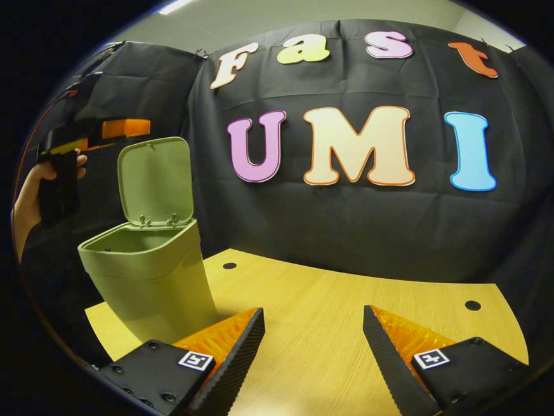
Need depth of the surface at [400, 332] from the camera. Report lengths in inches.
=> I'd say 3.2 inches.
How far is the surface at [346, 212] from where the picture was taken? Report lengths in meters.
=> 0.628 meters from the camera.
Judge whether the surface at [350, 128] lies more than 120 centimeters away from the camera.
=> No.
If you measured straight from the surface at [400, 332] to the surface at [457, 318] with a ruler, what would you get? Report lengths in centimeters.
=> They're about 48.7 centimeters apart.
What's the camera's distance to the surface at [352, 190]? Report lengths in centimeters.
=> 60.7 centimeters from the camera.
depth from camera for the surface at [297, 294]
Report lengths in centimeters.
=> The camera is 53.8 centimeters from the surface at [297, 294].
